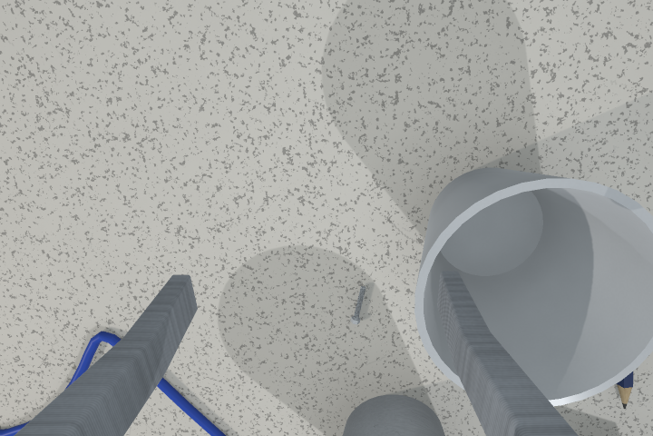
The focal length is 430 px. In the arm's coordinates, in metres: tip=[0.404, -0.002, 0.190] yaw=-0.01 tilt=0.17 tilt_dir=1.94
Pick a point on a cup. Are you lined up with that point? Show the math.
Cup: at (550, 276)
Where the gripper would land: (348, 188)
Error right in the image: about 0.097 m
Error up in the image: about -0.037 m
Image right, in the arm's axes = (cos(yaw), sin(yaw)) = (cos(-0.01), sin(-0.01)) = (1.000, -0.010)
Image up, in the arm's axes = (-sin(yaw), cos(yaw)) = (0.010, 1.000)
Move = error right * image right + error up * image up = 0.097 * (1.000, -0.010) + (-0.037) * (0.010, 1.000) = (0.097, -0.038) m
Target = tip + move = (0.404, -0.002) + (0.097, -0.038) = (0.501, -0.040) m
Length of the move = sqrt(0.097^2 + (-0.038)^2) = 0.104 m
Lined up (within 0.02 m)? 0.104 >= 0.02, so no
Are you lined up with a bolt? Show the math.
Bolt: at (355, 316)
Where the gripper would land: (348, 188)
Error right in the image: about 0.004 m
Error up in the image: about -0.073 m
Image right, in the arm's axes = (cos(yaw), sin(yaw)) = (cos(-0.01), sin(-0.01)) = (1.000, -0.010)
Image up, in the arm's axes = (-sin(yaw), cos(yaw)) = (0.010, 1.000)
Move = error right * image right + error up * image up = 0.004 * (1.000, -0.010) + (-0.073) * (0.010, 1.000) = (0.003, -0.073) m
Target = tip + move = (0.404, -0.002) + (0.003, -0.073) = (0.407, -0.075) m
Length of the move = sqrt(0.003^2 + (-0.073)^2) = 0.073 m
Lined up (within 0.02 m)? 0.073 >= 0.02, so no
